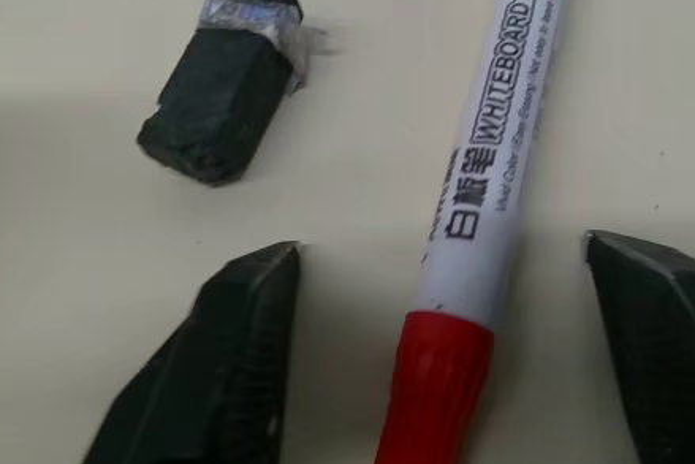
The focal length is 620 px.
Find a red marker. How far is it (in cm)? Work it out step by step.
Pixel: (480, 211)
Edges: (434, 223), (519, 243)
Span in pixels = √((519 − 434)² + (243 − 223)²) = 87 px
Physical span ≈ 1.4 cm
Distance from the camera = focal length × physical span ÷ span in pixels = 620 × 1.4 ÷ 87 = 10.0 cm
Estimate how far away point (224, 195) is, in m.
0.12
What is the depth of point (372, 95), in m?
0.13
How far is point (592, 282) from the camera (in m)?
0.11
